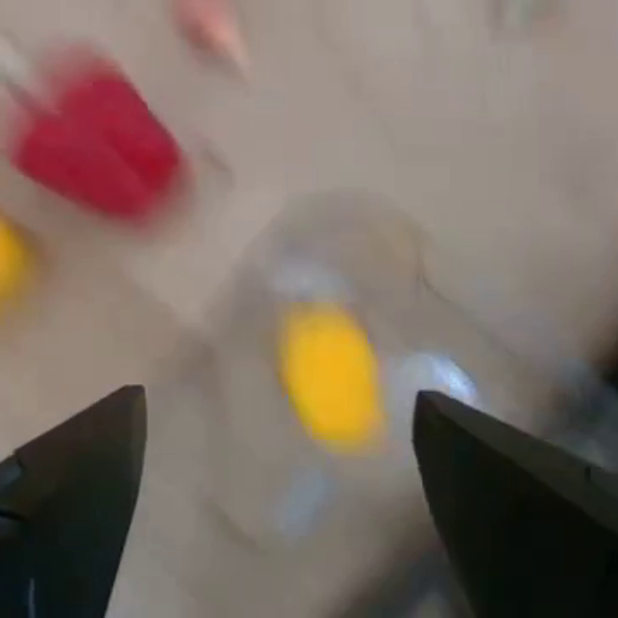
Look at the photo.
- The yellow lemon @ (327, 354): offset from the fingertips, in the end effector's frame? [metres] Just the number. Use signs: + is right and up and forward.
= 0.032, -0.055, 0.143
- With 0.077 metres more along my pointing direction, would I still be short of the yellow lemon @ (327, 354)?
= yes
